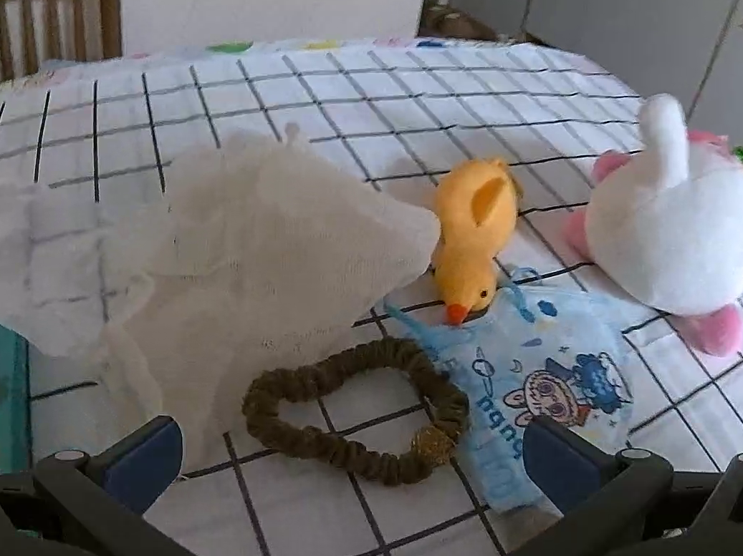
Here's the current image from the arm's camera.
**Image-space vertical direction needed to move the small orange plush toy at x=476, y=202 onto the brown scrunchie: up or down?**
Down

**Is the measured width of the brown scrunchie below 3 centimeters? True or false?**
False

